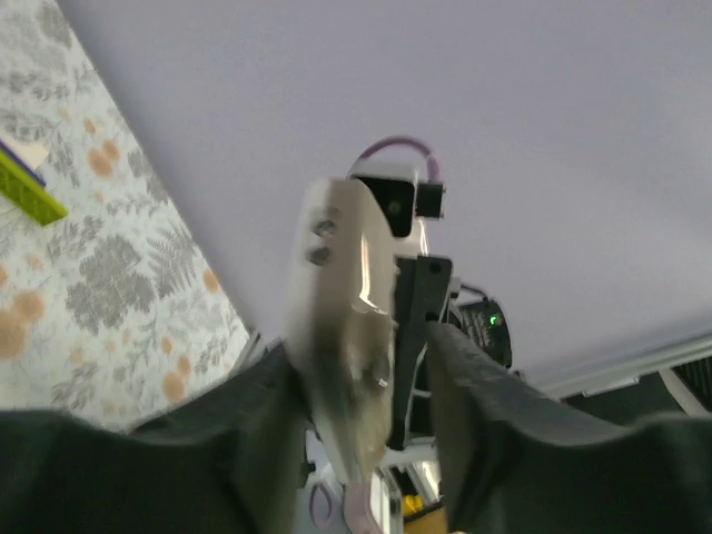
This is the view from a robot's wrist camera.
Please report the distance between the lens and point (151, 138). Report lengths in cm. 75.3
From this vantage point, how far off is point (417, 121) in cm? 71.1
Depth to point (498, 229), please. Report lengths in cm. 76.1
Next: point (451, 235) or point (161, 358), which is closer to the camera? point (161, 358)
From the camera, how far is point (190, 187) in cm? 78.4
How far away from the viewer does point (601, 315) sit in cm? 79.9
